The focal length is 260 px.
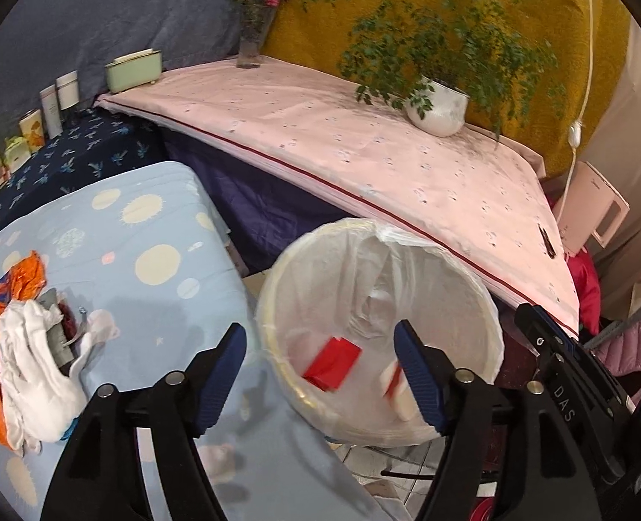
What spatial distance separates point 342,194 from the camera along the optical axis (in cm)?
34.0

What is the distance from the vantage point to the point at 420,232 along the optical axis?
0.315 m

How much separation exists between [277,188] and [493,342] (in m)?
0.537

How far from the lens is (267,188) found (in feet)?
2.025

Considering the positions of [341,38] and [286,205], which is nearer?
[286,205]

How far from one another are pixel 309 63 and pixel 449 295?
105.3cm

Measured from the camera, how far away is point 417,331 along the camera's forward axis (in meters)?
0.372

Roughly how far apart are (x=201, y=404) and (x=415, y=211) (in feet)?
1.035

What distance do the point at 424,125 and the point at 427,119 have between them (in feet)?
0.075

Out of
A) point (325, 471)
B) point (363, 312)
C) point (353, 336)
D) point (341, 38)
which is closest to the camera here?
point (325, 471)

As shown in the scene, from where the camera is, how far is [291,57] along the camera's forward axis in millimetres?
877

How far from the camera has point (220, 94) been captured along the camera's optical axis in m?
0.526

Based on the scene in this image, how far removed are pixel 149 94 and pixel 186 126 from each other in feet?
0.960

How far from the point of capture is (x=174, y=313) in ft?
0.696

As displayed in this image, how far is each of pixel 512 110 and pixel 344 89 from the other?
521 millimetres

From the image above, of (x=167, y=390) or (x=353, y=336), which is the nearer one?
(x=167, y=390)

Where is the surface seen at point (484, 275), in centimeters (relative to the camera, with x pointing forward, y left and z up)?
(29.2, -21.2, -2.0)

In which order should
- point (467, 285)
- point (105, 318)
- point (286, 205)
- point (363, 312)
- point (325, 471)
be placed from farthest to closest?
point (286, 205)
point (363, 312)
point (467, 285)
point (105, 318)
point (325, 471)

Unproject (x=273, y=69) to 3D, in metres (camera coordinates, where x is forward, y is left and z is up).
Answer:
(0.810, 0.180, 0.740)

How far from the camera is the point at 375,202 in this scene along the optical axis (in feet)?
1.067

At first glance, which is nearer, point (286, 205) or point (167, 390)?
point (167, 390)

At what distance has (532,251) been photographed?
338 mm

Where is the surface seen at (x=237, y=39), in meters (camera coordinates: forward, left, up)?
(0.826, 0.371, 0.991)
